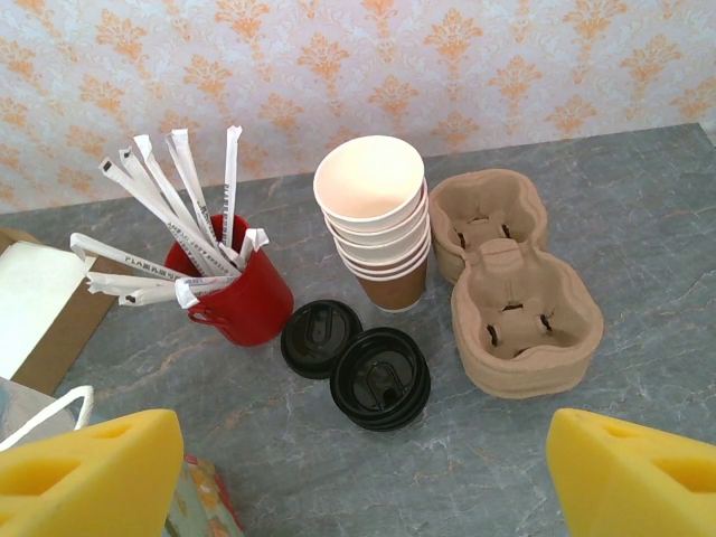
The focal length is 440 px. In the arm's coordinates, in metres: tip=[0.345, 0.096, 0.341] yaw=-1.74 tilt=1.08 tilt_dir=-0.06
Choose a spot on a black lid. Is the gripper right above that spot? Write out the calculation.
Black lid: pixel (319, 337)
Spot straight below the gripper: (446, 534)
Error right in the image: about -0.111 m
Error up in the image: about 0.179 m
Image right, in the arm's axes = (cos(yaw), sin(yaw)) = (cos(-1.74), sin(-1.74)) = (-0.168, -0.986)
Image up, in the arm's axes = (-sin(yaw), cos(yaw)) = (0.986, -0.168)
Move = error right * image right + error up * image up = -0.111 * (-0.168, -0.986) + 0.179 * (0.986, -0.168) = (0.195, 0.079) m
Target = tip + move = (0.345, 0.096) + (0.195, 0.079) = (0.540, 0.175) m
Length of the move = sqrt(0.195^2 + 0.079^2) = 0.210 m
Lined up (within 0.02 m)? 0.210 >= 0.02, so no
